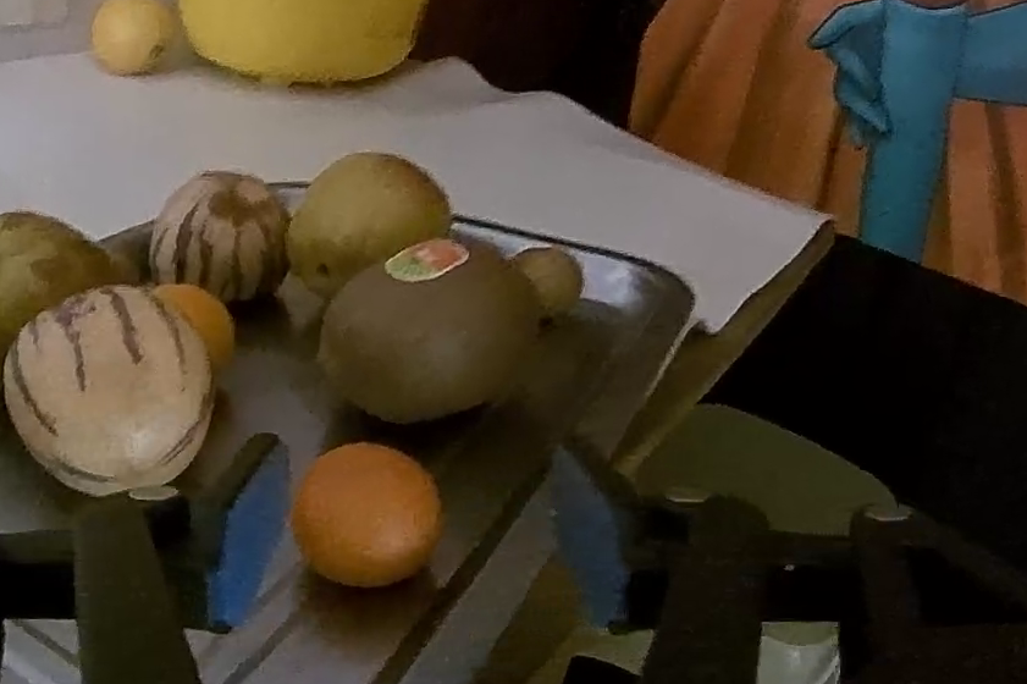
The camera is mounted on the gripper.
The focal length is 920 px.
In this image, is the kiwi at (426, 335) narrower than 43 mm? (yes/no)
Answer: No
Depth reading at the grey metal tray at (312, 638)? A rough figure will do.
Answer: 180 mm
How much distance lies between the lemon at (136, 26) and the grey metal tray at (312, 638), point to point? A rough figure will do.
Answer: 481 mm
What's the range from the camera to the lemon at (136, 26)? A rough figure will do.
Answer: 572 mm
Estimate, in the real 3D scene, the distance from the kiwi at (426, 335) to the small orange at (365, 517). A rough figure will do.
Answer: 63 mm
Which is closer: the yellow bowl at (277, 10), the kiwi at (426, 335)?
Answer: The kiwi
